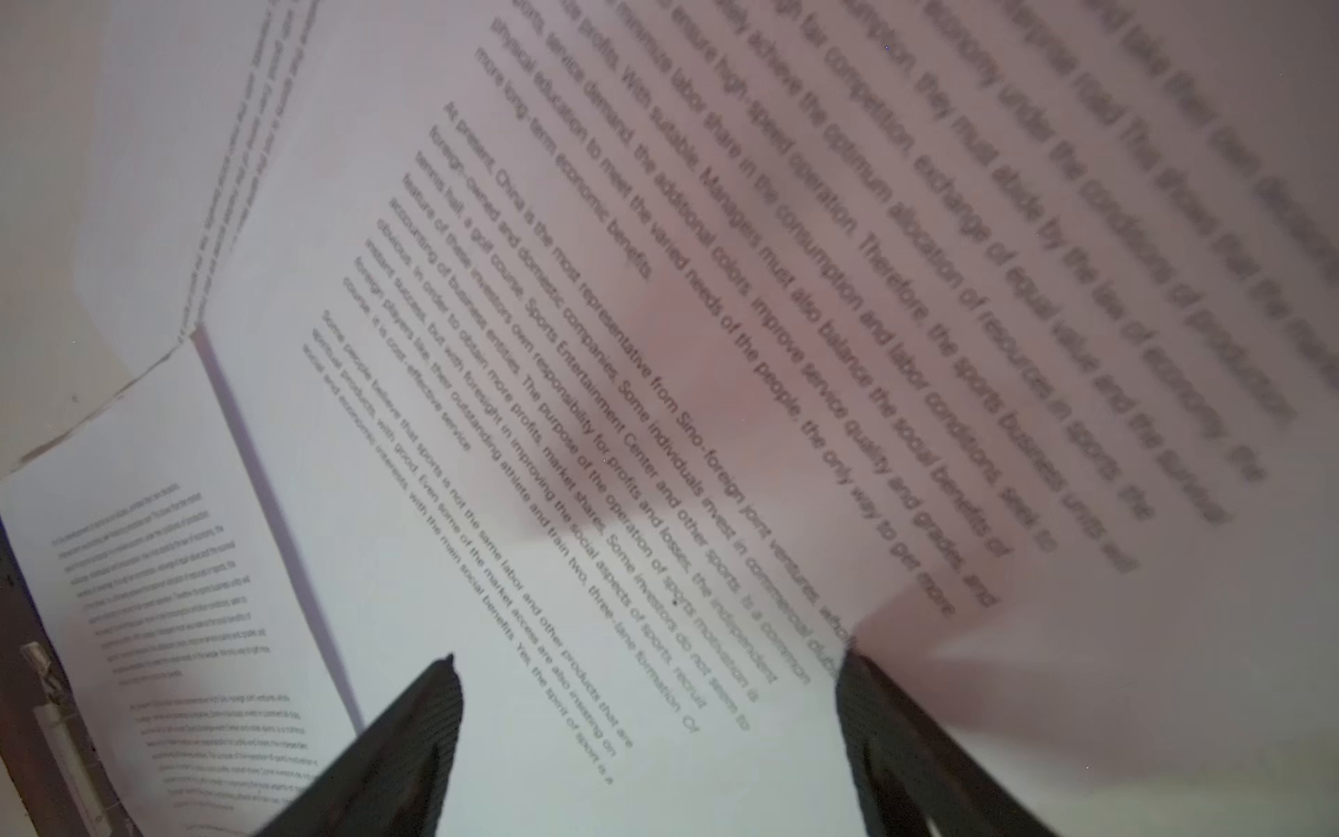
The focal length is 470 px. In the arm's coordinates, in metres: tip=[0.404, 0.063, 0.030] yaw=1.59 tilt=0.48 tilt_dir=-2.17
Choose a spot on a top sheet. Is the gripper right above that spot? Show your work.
Top sheet: pixel (579, 434)
Going straight down, the gripper lands at: (671, 631)
Offset right in the picture ≈ -0.022 m
Offset up in the picture ≈ 0.043 m
Picture right, in the arm's axes = (cos(yaw), sin(yaw)) = (cos(1.59), sin(1.59)) = (-0.019, 1.000)
Picture up, in the arm's axes = (-sin(yaw), cos(yaw)) = (-1.000, -0.019)
Move = offset right × picture right + offset up × picture up = -0.022 × (-0.019, 1.000) + 0.043 × (-1.000, -0.019) = (-0.043, -0.023) m
Target = tip + move = (0.404, 0.063) + (-0.043, -0.023) = (0.361, 0.040) m
Distance to move = √((-0.043)² + (-0.023)²) = 0.049 m
Lined up (within 0.02 m)? 0.049 ≥ 0.02, so no
